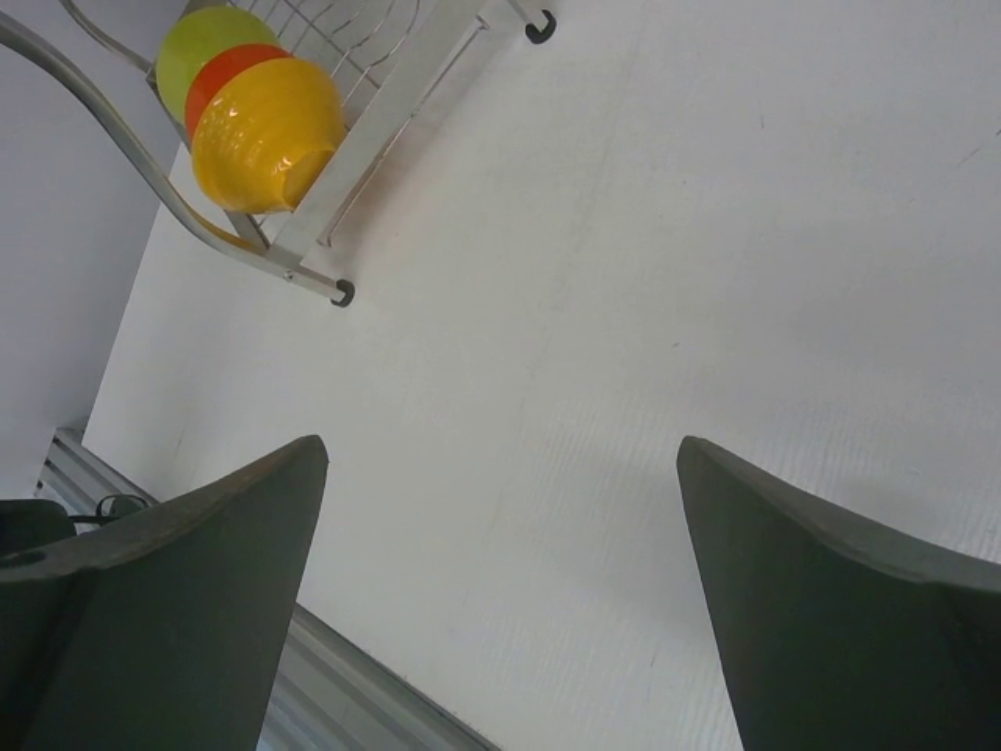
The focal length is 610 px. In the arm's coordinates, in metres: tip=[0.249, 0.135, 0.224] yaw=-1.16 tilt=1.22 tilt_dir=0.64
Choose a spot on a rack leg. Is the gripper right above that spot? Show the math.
Rack leg: pixel (537, 32)
Going straight down, the gripper lands at: (713, 507)
Error right in the image ≈ -0.089 m
Error up in the image ≈ 0.347 m
Image right, in the arm's axes = (cos(yaw), sin(yaw)) = (cos(-1.16), sin(-1.16)) = (0.399, -0.917)
Image up, in the arm's axes = (-sin(yaw), cos(yaw)) = (0.917, 0.399)
Move = error right × image right + error up × image up = -0.089 × (0.399, -0.917) + 0.347 × (0.917, 0.399) = (0.283, 0.220) m
Target = tip + move = (0.249, 0.135) + (0.283, 0.220) = (0.532, 0.355) m
Distance to move = √(0.283² + 0.220²) = 0.358 m
Lined up (within 0.02 m)? 0.358 ≥ 0.02, so no
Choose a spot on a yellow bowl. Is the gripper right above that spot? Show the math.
Yellow bowl: pixel (269, 132)
Going straight down, the gripper lands at: (713, 507)
Error right in the image ≈ -0.236 m
Error up in the image ≈ 0.250 m
Image right, in the arm's axes = (cos(yaw), sin(yaw)) = (cos(-1.16), sin(-1.16)) = (0.399, -0.917)
Image up, in the arm's axes = (-sin(yaw), cos(yaw)) = (0.917, 0.399)
Move = error right × image right + error up × image up = -0.236 × (0.399, -0.917) + 0.250 × (0.917, 0.399) = (0.135, 0.316) m
Target = tip + move = (0.249, 0.135) + (0.135, 0.316) = (0.384, 0.451) m
Distance to move = √(0.135² + 0.316²) = 0.344 m
Lined up (within 0.02 m)? 0.344 ≥ 0.02, so no
